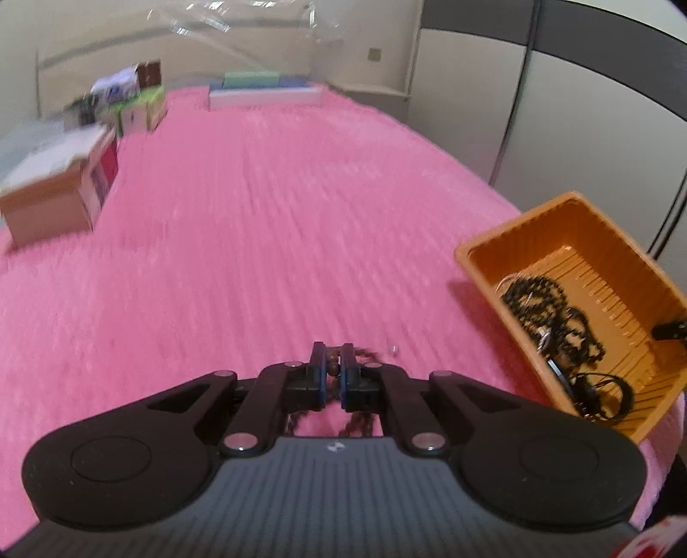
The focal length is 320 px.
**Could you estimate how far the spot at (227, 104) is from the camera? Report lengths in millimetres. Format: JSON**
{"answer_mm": 794}

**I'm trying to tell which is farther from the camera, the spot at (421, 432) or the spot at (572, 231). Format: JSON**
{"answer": "spot at (572, 231)"}

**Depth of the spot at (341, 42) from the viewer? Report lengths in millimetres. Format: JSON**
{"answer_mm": 1500}

